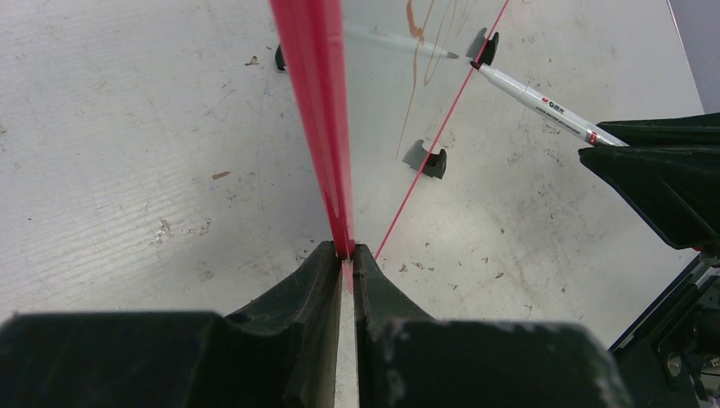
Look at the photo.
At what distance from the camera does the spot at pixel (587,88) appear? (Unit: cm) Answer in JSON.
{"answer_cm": 45.5}
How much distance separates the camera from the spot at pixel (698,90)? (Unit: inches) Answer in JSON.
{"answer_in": 23.0}
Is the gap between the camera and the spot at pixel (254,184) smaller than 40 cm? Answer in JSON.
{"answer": true}
